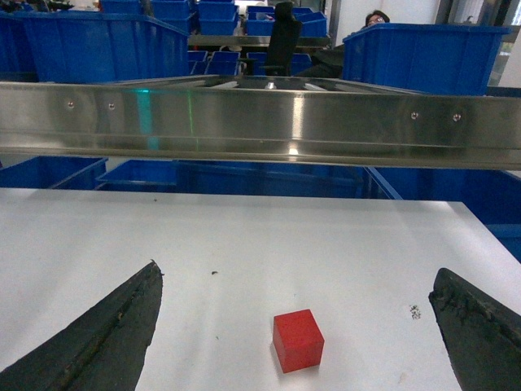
(1) Estimate the distance between the camera and the magnetic block. In inches, please.
Solution: 10.7 in
(2) Measure how far the magnetic block sits above or below the gripper's centerline in the wrist view. In inches, please.
Solution: down by 6.5 in
(3) Does the magnetic block appear on the left or right relative to the tool tip?
Solution: right
